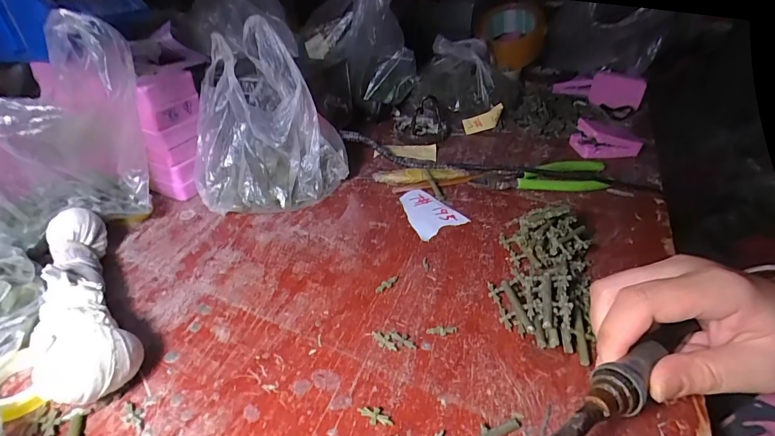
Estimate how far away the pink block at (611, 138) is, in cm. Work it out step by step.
Edges: (570, 136), (642, 147)
Physical span ≈ 9.0 cm
Span in the image = √((642 - 570)² + (147 - 136)²) = 73 px
Focal length ≈ 380 px
Distance = focal length × physical span / span in the image = 380 × 9.0 / 73 = 46.8 cm
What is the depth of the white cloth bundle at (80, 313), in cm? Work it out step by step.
Edges: (77, 207), (89, 404)
Physical span ≈ 12.5 cm
Span in the image = √((89 - 77)² + (404 - 207)²) = 197 px
Distance = focal length × physical span / span in the image = 380 × 12.5 / 197 = 24.1 cm
